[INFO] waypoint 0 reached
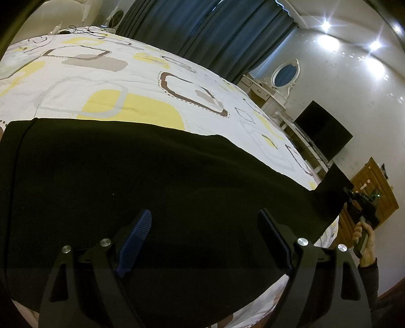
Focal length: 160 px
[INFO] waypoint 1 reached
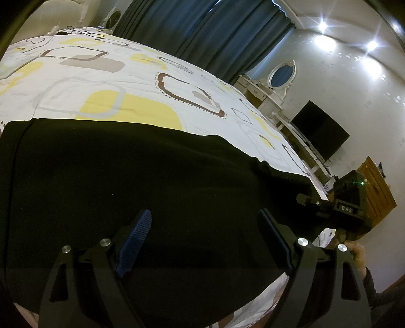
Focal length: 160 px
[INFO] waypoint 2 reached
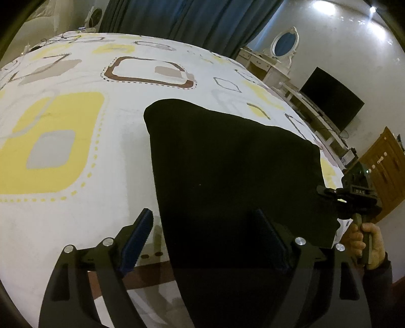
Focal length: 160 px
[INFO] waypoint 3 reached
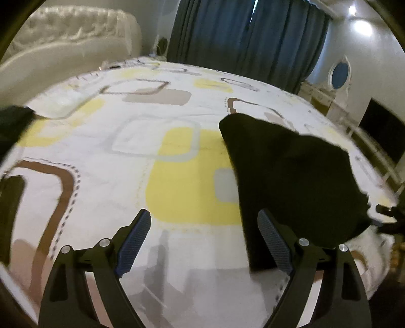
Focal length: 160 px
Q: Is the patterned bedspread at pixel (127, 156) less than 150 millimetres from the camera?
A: no
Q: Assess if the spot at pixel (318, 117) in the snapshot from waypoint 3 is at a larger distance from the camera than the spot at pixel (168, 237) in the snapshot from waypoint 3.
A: yes
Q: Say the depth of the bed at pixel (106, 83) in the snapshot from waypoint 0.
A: It's roughly 241 millimetres from the lens.
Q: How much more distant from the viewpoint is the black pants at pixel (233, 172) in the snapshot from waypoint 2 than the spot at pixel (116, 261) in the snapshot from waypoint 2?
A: The gap is 94 millimetres.
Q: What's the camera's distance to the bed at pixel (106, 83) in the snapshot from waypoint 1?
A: I'd estimate 246 millimetres.
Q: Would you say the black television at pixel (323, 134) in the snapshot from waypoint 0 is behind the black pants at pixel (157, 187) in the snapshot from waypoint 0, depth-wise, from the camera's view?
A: yes
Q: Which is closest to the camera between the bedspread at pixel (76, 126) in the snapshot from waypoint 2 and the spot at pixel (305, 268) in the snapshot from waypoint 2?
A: The spot at pixel (305, 268) in the snapshot from waypoint 2, I think.
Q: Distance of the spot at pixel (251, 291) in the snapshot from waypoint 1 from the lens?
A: Maybe 109 millimetres.
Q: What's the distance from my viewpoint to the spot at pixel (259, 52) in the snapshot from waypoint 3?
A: Approximately 2204 millimetres.
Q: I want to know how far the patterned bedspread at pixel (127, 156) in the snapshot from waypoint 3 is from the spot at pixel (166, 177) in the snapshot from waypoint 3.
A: Around 74 millimetres, point to point.
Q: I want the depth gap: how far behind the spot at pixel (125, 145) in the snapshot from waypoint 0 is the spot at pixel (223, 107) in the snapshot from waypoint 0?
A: 426 millimetres.
